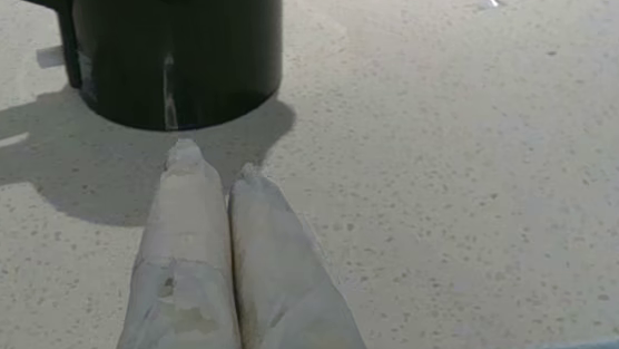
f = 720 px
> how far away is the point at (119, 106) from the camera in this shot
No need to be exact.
43 centimetres.
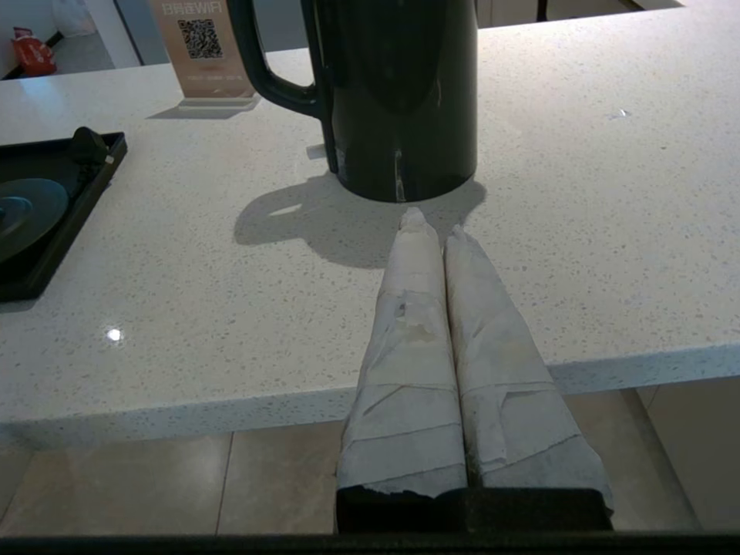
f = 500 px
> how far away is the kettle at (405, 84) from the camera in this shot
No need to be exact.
37 centimetres.
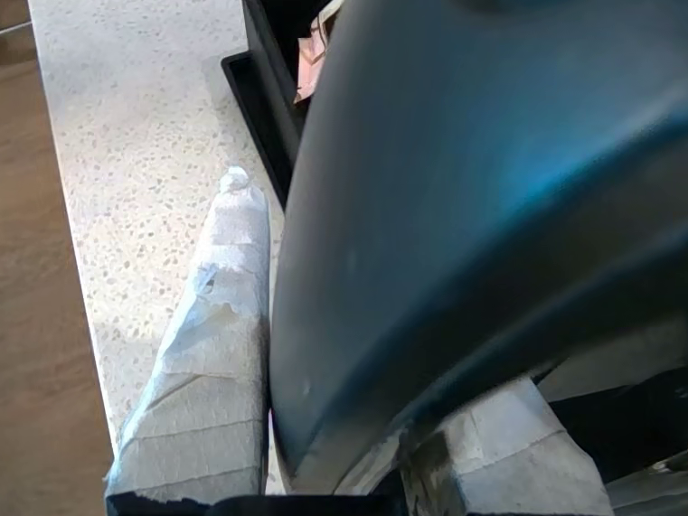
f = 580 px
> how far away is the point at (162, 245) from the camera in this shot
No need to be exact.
28 centimetres.
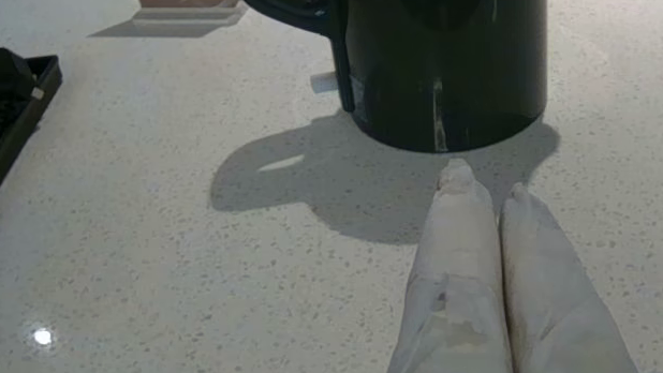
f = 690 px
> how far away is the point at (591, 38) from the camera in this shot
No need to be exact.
53 centimetres.
